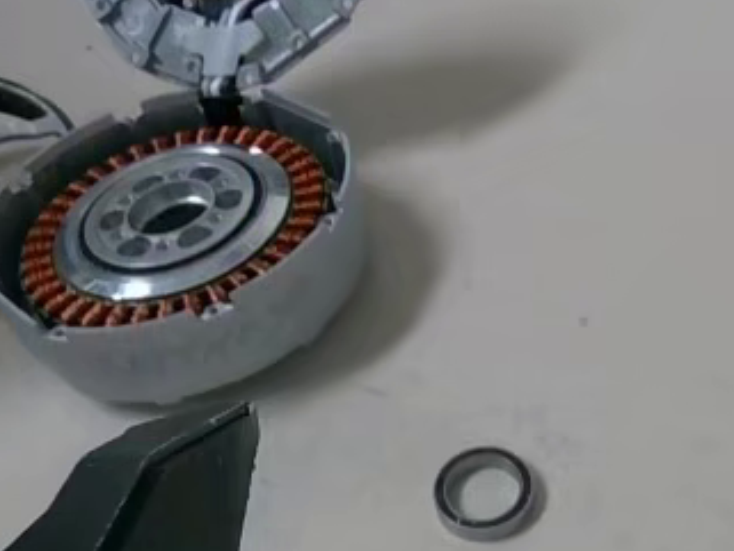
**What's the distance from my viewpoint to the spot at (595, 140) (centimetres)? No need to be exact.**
The spot at (595, 140) sits about 26 centimetres away.

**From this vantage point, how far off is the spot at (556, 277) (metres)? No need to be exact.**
Roughly 0.22 metres from the viewpoint.

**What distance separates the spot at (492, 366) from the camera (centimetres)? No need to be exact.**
Approximately 20 centimetres.

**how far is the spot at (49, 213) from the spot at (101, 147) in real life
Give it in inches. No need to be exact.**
~1 inch

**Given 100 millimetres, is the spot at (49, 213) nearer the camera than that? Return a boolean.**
False

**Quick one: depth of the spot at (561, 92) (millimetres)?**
Roughly 283 millimetres.

